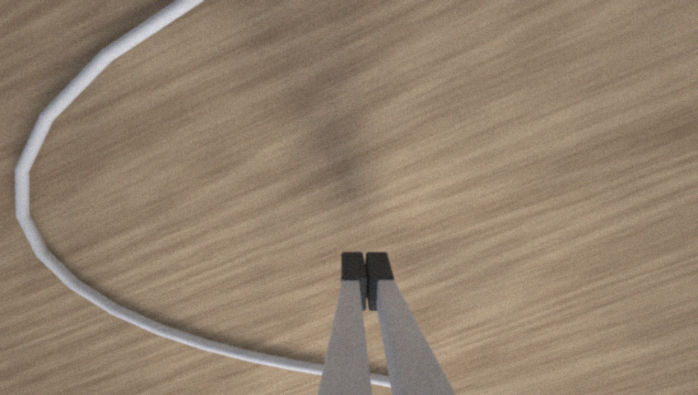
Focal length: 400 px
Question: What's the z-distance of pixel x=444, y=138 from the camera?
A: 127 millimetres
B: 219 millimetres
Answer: A

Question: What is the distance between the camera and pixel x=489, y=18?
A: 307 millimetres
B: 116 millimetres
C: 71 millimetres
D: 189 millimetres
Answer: B

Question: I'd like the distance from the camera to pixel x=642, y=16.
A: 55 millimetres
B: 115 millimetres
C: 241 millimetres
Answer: B

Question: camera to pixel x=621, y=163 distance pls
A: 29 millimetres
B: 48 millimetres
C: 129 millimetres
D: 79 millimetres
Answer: C

